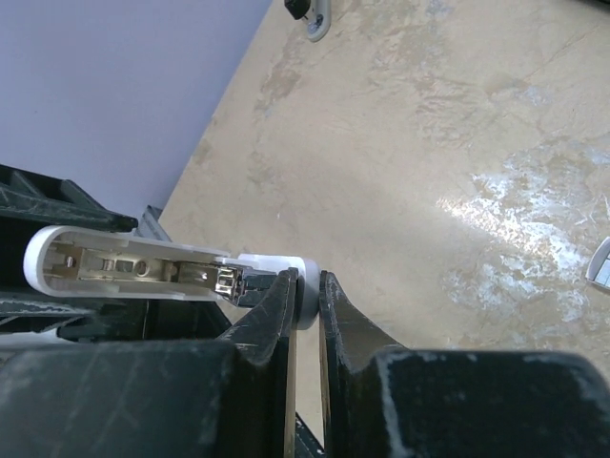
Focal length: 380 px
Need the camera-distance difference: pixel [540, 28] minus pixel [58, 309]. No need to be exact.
around 0.16 m
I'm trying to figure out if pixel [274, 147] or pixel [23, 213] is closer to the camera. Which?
pixel [23, 213]
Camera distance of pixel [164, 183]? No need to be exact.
around 0.68 m
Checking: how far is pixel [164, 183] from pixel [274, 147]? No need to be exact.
around 0.29 m
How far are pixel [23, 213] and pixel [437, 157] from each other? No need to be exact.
around 0.30 m
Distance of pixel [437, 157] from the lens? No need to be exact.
around 0.33 m
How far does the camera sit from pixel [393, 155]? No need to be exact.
around 0.37 m
